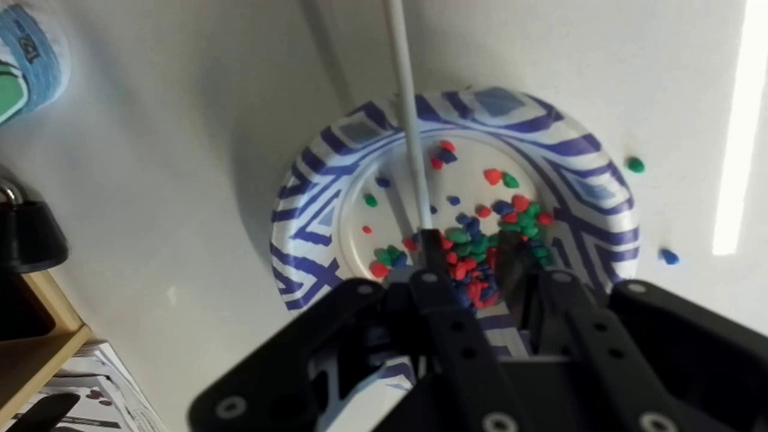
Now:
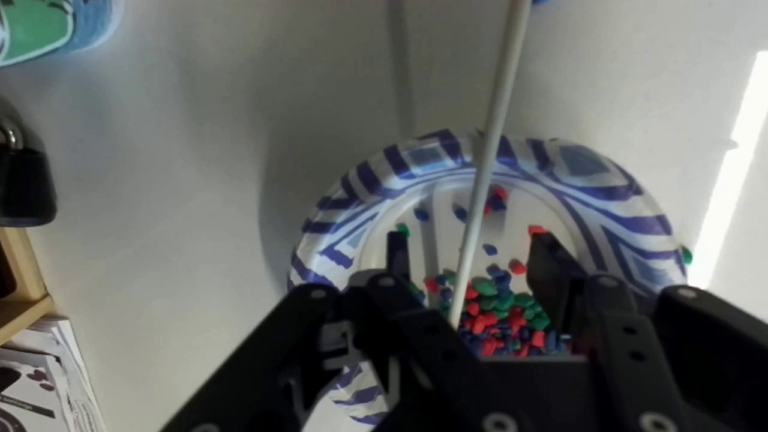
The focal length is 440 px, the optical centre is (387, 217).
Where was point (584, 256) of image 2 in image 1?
[541, 188]
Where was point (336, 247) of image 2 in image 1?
[307, 229]
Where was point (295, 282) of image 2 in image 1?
[278, 267]
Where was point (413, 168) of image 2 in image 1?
[349, 143]
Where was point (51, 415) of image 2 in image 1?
[117, 426]
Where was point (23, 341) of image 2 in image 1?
[74, 368]
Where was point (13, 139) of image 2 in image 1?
[12, 196]
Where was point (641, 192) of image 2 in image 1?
[561, 117]
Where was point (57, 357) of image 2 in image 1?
[107, 376]
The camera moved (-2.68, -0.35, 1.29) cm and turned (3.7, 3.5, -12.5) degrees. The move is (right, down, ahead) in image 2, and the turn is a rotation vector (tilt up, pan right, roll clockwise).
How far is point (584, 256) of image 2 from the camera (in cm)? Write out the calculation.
Match in image 1: (541, 188)
Lens distortion: small
With the camera's turn undone = (541, 188) rotated by (-3.7, -3.5, 12.5) degrees = (511, 247)
Shift in x = 511 - 584 = -73 px
Pixels from centre = 511 - 387 = 124 px
Depth = (focal length * move right - pixels from centre * move ahead) / shift = (440 * (-2.68) - 124 * 1.29) / (-73) = (-1179.2 - 159.96) / (-73) = -1339.16 / (-73) = 18.3 cm
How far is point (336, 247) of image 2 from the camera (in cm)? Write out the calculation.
Match in image 1: (307, 229)
Lens distortion: small
With the camera's turn undone = (307, 229) rotated by (-3.7, -3.5, 12.5) degrees = (275, 237)
Shift in x = 275 - 336 = -61 px
Pixels from centre = 275 - 387 = -112 px
Depth = (focal length * move right - pixels from centre * move ahead) / shift = (440 * (-2.68) - (-112) * 1.29) / (-61) = (-1179.2 - (-144.48)) / (-61) = -1034.72 / (-61) = 17.0 cm
